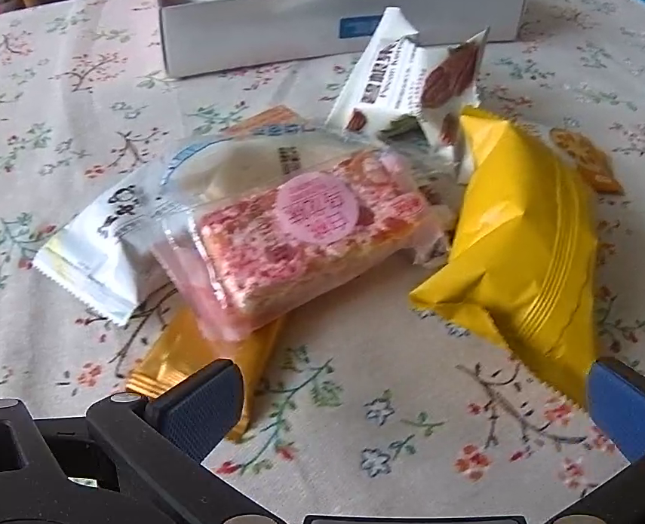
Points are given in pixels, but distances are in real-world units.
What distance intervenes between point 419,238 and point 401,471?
0.275ft

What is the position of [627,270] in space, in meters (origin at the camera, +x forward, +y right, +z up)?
(0.213, 0.128, -0.005)

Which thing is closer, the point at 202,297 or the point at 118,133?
the point at 202,297

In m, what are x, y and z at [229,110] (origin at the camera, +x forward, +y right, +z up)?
(0.303, -0.053, 0.083)

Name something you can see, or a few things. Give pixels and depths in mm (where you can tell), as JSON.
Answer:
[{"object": "big yellow bag", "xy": [529, 259], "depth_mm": 162}, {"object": "small orange cracker pack", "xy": [586, 161]}, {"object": "clear-wrapped pink bar", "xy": [311, 237]}, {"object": "orange packet", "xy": [190, 365]}, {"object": "pink-lined box", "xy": [265, 37], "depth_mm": 321}, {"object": "tabletop", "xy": [1, 101], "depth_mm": 315}]

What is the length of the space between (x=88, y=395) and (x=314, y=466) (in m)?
0.081

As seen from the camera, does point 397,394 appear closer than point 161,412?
No

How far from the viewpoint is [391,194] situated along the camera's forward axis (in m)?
0.196

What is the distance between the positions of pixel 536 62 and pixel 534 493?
0.305 metres

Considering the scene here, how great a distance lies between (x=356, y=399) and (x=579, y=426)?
0.075m

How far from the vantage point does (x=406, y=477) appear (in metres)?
0.160

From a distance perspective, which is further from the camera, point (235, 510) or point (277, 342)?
point (277, 342)

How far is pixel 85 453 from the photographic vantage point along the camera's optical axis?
0.087m

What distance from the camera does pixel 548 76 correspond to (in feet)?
1.117

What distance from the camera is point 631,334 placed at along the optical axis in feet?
0.622

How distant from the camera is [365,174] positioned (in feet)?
0.646

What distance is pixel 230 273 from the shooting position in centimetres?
17.6

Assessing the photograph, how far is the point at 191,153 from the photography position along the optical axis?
0.200 meters
